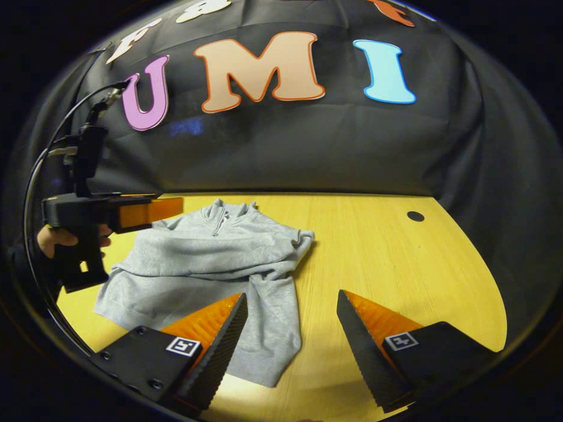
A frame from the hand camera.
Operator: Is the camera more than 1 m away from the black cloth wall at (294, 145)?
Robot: No
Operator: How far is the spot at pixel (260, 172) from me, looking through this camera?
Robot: 0.61 m
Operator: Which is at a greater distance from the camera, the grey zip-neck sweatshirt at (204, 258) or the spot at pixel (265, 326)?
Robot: The grey zip-neck sweatshirt at (204, 258)
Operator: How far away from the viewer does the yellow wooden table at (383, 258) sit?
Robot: 0.34 m
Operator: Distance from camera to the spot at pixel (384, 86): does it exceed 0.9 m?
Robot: No
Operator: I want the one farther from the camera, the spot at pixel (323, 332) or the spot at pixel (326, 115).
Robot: The spot at pixel (326, 115)
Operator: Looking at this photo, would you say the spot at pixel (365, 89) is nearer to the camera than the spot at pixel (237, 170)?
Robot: Yes
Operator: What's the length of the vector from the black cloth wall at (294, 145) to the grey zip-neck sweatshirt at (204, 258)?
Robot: 0.42 m
